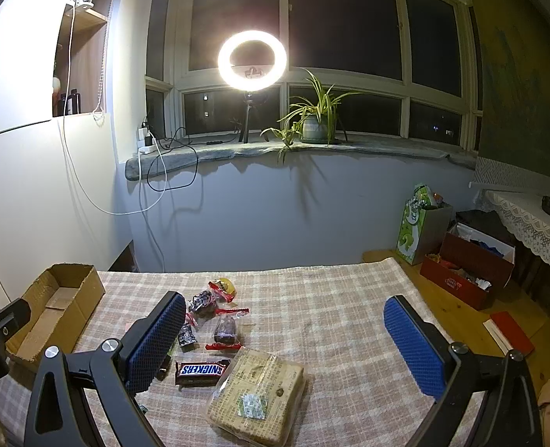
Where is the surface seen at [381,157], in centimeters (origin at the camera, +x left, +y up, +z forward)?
(-41.3, 25.9, 85.0)

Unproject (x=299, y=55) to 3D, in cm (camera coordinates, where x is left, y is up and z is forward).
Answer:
(-13.7, 101.7, 119.7)

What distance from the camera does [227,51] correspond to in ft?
3.144

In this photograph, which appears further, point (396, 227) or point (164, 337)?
point (396, 227)

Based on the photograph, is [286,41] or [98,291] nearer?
[98,291]

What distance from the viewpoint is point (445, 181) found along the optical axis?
3.045 feet

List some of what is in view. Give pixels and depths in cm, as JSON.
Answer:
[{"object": "cracker pack", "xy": [255, 400], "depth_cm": 20.3}]

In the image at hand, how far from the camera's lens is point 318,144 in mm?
822

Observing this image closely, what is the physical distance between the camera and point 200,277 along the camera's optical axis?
454mm

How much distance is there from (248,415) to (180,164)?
735 mm

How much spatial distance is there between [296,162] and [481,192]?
0.996m

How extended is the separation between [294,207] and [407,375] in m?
0.692

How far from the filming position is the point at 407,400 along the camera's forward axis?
0.208 meters

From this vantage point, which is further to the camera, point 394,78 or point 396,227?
point 394,78

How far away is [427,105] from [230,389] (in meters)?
1.811

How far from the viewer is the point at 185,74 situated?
3.817ft

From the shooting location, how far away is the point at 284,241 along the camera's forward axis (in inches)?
36.11

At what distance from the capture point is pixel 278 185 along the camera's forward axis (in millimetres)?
833
